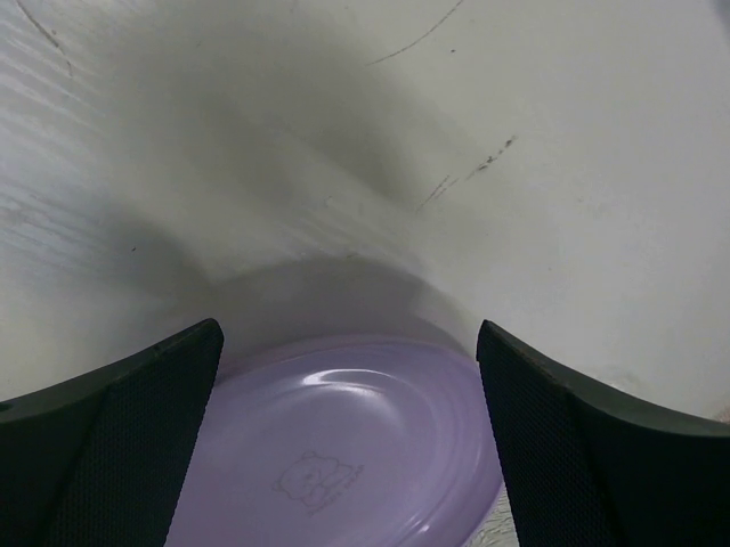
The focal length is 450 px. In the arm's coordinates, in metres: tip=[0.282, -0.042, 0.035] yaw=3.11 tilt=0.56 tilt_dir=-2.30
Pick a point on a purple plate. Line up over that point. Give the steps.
Purple plate: at (354, 441)
Where the gripper would land: (322, 290)
Gap right in the picture ≈ 0.012 m
Gap up in the picture ≈ -0.080 m
Picture right, in the arm's axes = (cos(yaw), sin(yaw)) = (cos(3.11), sin(3.11)) = (-1.000, 0.032)
Picture up, in the arm's axes = (-sin(yaw), cos(yaw)) = (-0.032, -1.000)
Move = gap right × picture right + gap up × picture up = 0.012 × (-1.000, 0.032) + (-0.080) × (-0.032, -1.000) = (-0.009, 0.080) m
Goal = tip + move = (0.282, -0.042) + (-0.009, 0.080) = (0.273, 0.038) m
Distance to move = √((-0.009)² + 0.080²) = 0.081 m
Lined up before the move (within 0.02 m)? 0.081 ≥ 0.02, so no
